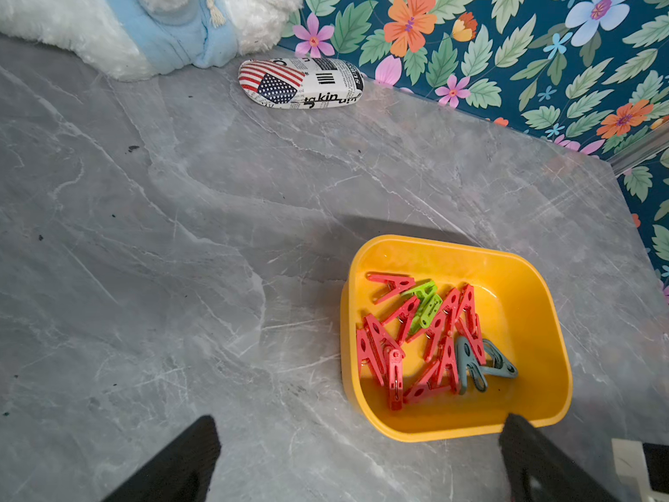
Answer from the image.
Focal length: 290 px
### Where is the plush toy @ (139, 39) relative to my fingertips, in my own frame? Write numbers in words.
two hundred two millimetres to the left, one hundred thirty-eight millimetres up, two hundred fifty-five millimetres forward

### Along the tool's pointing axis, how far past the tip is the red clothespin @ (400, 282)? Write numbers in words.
two hundred twenty-six millimetres

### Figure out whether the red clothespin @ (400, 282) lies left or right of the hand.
right

